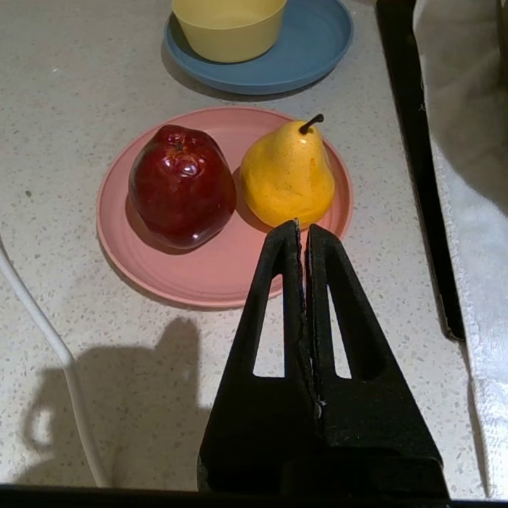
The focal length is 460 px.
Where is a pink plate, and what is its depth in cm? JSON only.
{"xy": [199, 277], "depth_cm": 33.5}
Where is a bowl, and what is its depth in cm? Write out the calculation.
Position in the image: (227, 43)
Opposite edges: (183, 31), (279, 31)
Size in pixels = 279 - 183 = 96 px
Real size: about 9.3 cm
Distance from the camera = focal length * real size / size in pixels = 460 * 9.3 / 96 = 44.6 cm
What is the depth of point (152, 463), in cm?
27.3
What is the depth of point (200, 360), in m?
0.306
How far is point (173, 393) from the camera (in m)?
0.294
